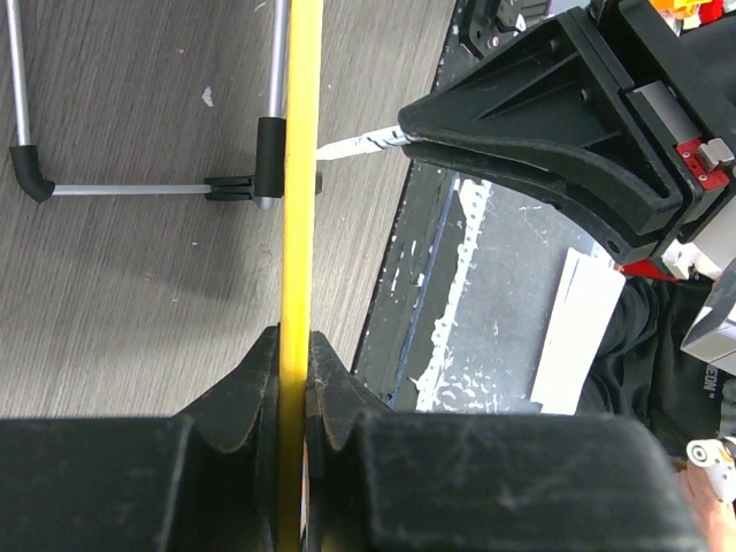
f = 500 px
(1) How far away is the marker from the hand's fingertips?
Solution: 141 mm
